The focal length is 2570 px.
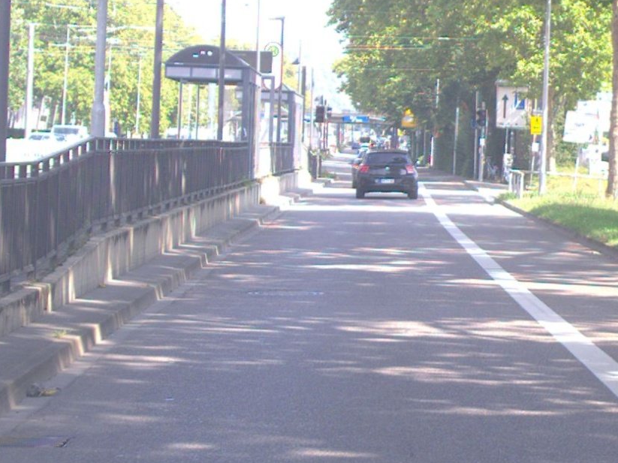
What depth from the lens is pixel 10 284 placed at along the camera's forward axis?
18.6m

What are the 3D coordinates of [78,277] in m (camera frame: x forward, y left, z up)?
(20.76, 1.85, -0.36)

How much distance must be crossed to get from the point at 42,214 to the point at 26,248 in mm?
924

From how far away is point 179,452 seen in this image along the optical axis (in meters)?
12.2

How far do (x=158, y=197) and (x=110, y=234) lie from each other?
5.75 metres

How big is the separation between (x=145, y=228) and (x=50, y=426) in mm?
13315

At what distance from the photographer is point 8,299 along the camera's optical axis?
1732cm

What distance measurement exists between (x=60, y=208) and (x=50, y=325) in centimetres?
281

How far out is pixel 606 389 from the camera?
50.0 ft

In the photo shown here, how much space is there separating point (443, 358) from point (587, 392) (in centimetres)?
238

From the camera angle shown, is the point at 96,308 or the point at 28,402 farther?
the point at 96,308

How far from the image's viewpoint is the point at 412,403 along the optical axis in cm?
1447

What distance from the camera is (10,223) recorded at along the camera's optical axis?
17865 millimetres

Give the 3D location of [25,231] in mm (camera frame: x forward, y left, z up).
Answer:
(18666, 2041, 0)

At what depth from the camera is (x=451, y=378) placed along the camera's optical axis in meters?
15.8

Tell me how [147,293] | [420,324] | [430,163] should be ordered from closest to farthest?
[420,324], [147,293], [430,163]

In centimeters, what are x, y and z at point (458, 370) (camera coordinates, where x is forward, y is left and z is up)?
(1644, -96, -88)

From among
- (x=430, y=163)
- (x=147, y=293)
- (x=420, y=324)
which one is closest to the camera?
(x=420, y=324)

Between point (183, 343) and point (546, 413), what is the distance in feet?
17.0

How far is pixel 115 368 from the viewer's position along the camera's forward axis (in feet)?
54.0

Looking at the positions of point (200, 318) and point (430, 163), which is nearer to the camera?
point (200, 318)

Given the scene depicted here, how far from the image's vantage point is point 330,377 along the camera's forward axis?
15882mm

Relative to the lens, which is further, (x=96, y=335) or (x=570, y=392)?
(x=96, y=335)
